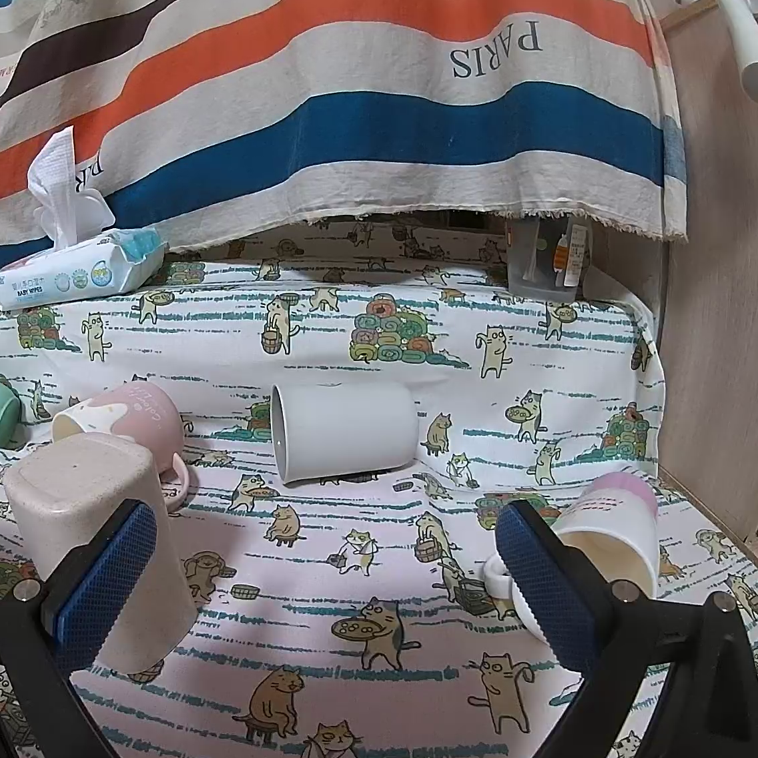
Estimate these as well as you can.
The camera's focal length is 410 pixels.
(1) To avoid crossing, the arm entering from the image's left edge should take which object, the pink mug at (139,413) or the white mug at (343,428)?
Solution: the pink mug
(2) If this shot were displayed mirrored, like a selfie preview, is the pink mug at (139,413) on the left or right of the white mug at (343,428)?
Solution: right
